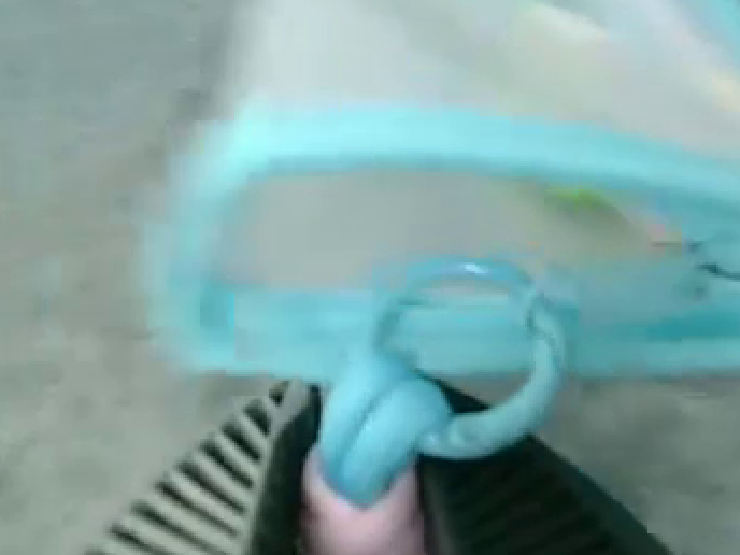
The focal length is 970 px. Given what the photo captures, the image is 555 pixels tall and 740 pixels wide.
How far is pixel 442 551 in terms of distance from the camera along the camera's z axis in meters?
0.100

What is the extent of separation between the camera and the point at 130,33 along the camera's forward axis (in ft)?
0.885

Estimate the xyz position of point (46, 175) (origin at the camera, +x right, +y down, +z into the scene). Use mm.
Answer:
(-81, -26, 250)

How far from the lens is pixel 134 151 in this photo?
247 millimetres

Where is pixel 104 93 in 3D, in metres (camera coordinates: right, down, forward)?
(-0.070, -0.049, 0.259)

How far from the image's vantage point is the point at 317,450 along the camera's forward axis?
11.9 cm

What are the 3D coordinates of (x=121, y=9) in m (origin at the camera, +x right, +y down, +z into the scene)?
(-0.070, -0.076, 0.276)

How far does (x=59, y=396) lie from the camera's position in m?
0.218

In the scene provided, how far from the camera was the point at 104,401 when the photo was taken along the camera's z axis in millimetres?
215

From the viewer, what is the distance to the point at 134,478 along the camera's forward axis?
0.204 metres

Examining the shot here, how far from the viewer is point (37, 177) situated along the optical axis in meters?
0.250

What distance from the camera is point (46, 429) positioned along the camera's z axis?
21.4 cm

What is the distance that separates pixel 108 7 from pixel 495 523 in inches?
8.79
